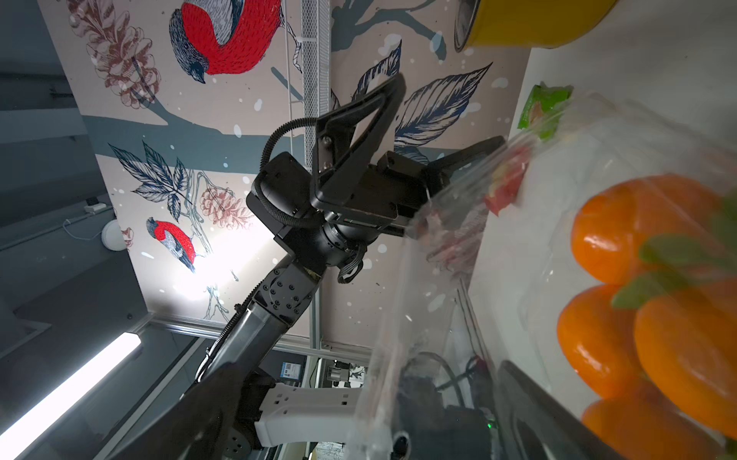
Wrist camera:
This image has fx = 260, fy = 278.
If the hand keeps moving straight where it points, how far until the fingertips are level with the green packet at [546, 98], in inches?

~11.0 inches.

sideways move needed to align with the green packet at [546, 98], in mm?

Right 212 millimetres.

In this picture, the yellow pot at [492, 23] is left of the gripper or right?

Right.

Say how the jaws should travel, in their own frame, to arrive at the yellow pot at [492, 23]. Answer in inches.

Right 4.6 inches, then up 5.5 inches, then forward 9.4 inches.

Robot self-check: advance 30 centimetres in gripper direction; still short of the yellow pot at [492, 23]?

No.

